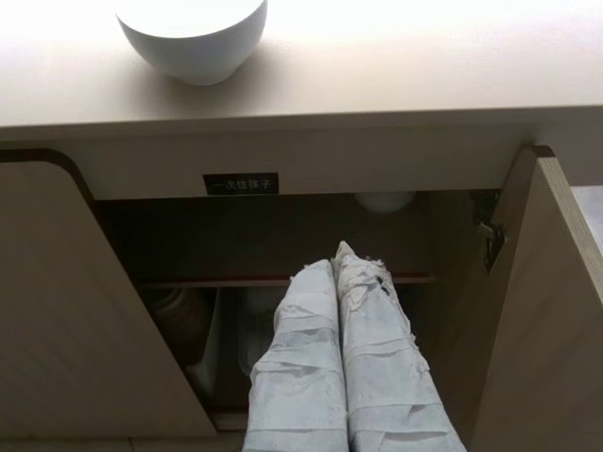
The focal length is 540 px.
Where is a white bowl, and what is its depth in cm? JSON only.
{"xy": [194, 35], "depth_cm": 35.8}
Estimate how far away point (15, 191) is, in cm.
47.1
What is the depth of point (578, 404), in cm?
40.0
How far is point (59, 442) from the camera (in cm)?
121.6
